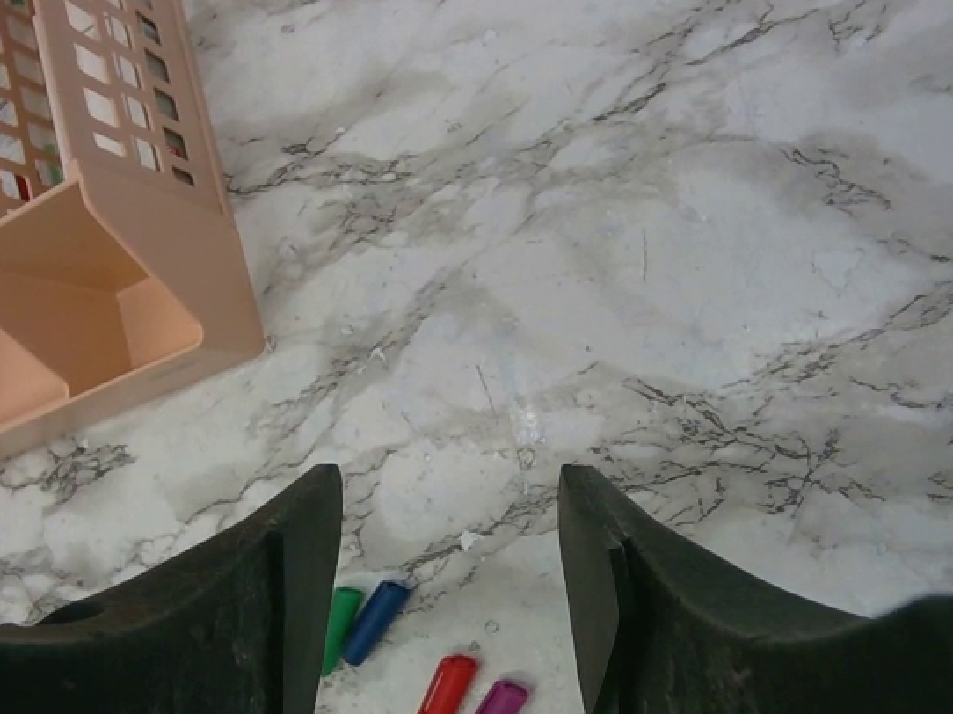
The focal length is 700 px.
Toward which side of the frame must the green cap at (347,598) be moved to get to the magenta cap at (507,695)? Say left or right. right
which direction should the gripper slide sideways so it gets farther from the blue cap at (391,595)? right
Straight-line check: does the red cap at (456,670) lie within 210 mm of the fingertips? Yes
